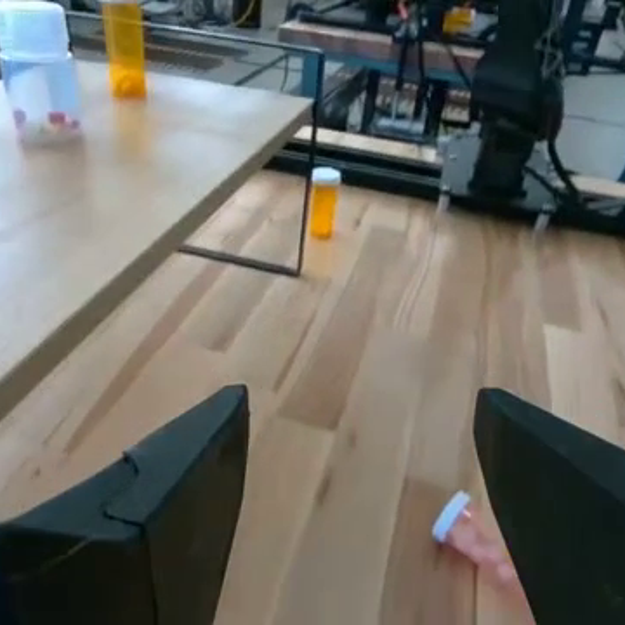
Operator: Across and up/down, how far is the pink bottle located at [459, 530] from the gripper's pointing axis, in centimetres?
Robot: Go 5.7 centimetres to the right and 13.7 centimetres down.
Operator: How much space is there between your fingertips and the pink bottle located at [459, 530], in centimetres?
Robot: Close to 19.6 centimetres.
